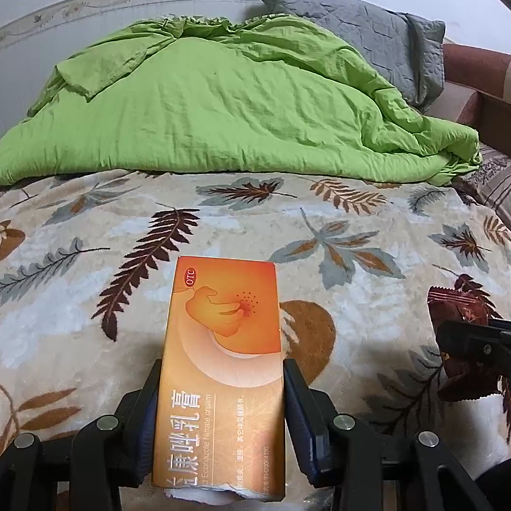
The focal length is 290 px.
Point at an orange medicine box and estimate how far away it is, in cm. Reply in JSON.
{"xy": [218, 436], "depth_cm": 8.8}
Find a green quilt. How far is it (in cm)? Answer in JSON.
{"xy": [265, 94], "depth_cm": 53.6}
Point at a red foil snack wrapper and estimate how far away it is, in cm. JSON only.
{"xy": [468, 381], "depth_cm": 11.4}
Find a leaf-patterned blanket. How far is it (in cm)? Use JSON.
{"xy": [37, 316], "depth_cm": 22.0}
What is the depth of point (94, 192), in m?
0.424
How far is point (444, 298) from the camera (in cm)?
14.0
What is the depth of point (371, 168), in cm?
51.5
